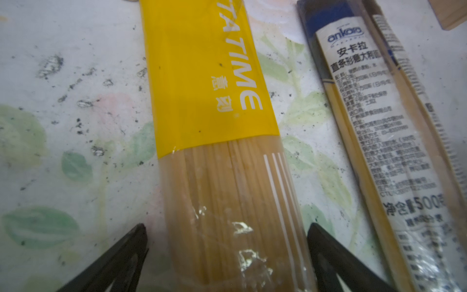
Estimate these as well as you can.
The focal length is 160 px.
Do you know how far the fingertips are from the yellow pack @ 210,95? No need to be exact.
8 centimetres
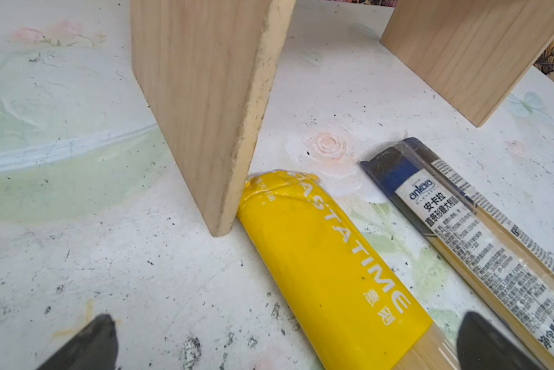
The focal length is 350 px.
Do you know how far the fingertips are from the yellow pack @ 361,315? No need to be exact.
14 centimetres
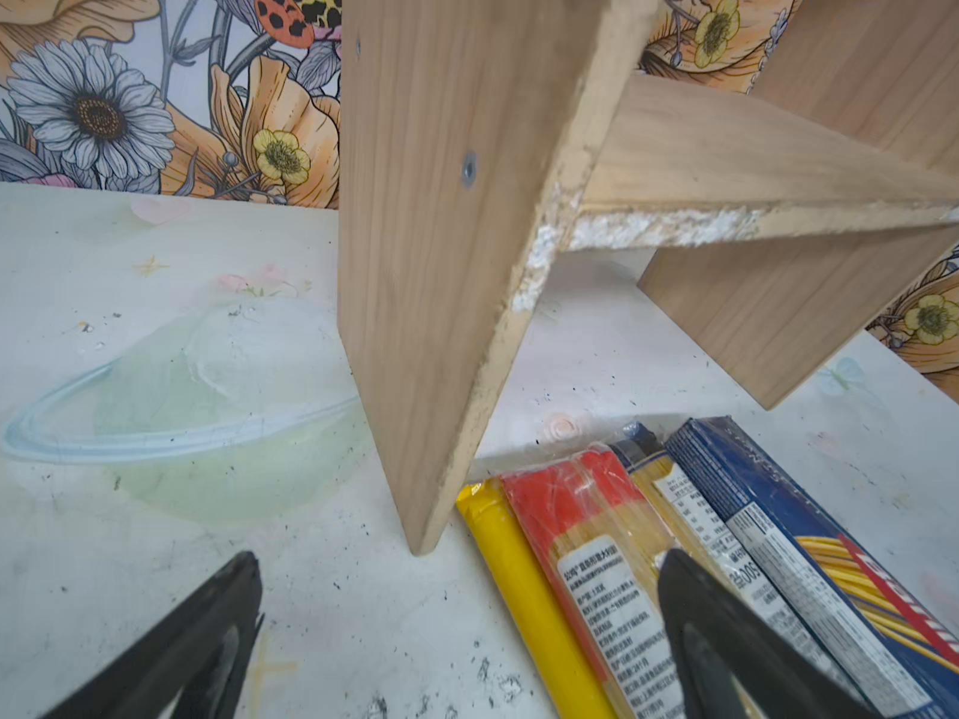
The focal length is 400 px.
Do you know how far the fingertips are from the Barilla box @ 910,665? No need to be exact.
26 centimetres
